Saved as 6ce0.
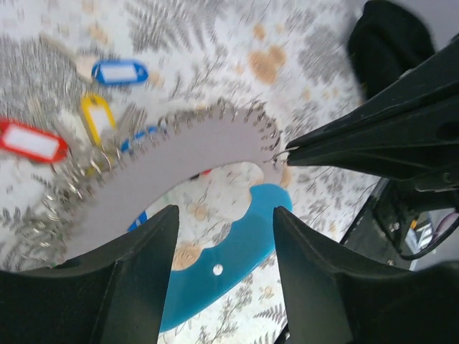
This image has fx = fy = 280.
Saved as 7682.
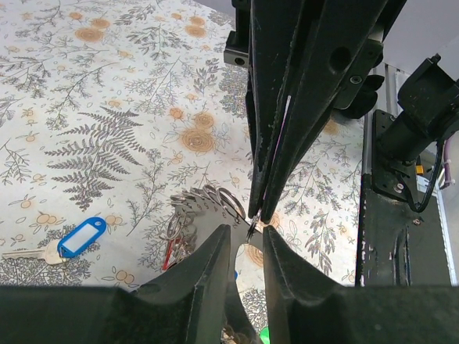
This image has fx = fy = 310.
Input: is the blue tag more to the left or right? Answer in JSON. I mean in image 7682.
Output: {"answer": "left"}
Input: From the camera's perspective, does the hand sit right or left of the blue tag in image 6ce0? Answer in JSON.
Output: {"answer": "right"}
